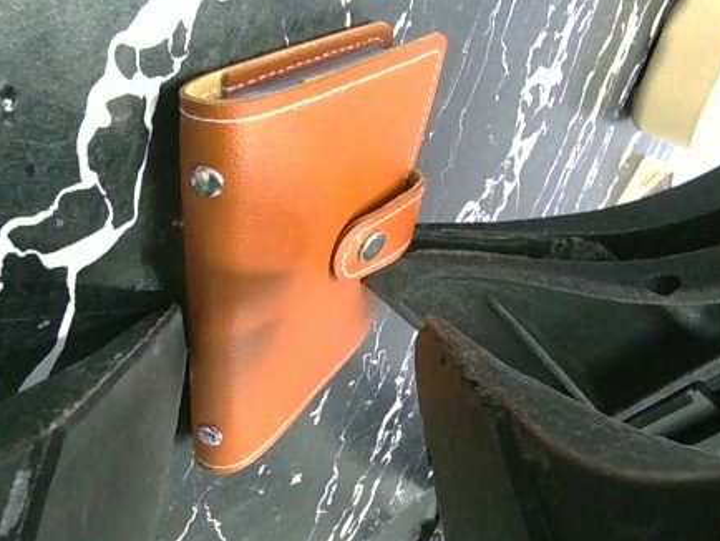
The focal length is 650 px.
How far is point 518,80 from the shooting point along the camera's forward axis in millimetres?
257

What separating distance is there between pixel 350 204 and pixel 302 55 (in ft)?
0.128

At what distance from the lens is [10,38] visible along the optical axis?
8.8 cm

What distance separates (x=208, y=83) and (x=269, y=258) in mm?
40

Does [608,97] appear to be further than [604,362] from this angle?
Yes

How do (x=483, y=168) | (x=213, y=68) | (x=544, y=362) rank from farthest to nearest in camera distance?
1. (x=483, y=168)
2. (x=544, y=362)
3. (x=213, y=68)

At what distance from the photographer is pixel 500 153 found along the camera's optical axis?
278 millimetres

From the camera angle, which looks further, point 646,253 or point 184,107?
point 646,253

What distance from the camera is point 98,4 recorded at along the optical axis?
0.319ft

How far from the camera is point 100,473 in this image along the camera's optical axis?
89 mm

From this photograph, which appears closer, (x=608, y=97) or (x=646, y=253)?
(x=646, y=253)

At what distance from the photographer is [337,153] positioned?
14.4 centimetres

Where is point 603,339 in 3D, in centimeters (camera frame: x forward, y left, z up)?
(19.4, -6.9, -2.0)

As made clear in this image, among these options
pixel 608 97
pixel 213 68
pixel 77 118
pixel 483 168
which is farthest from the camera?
pixel 608 97

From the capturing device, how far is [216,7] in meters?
0.117

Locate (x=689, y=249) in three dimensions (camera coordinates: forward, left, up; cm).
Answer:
(19.6, -9.5, 0.6)

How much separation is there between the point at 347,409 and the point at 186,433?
0.100 metres

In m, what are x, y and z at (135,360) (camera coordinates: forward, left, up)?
(0.108, 0.038, -0.015)

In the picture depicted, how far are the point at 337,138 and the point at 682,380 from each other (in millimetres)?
115

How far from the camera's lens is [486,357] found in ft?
0.375

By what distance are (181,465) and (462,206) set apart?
0.150m

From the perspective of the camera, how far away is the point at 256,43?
130mm

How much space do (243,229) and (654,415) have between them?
0.416ft
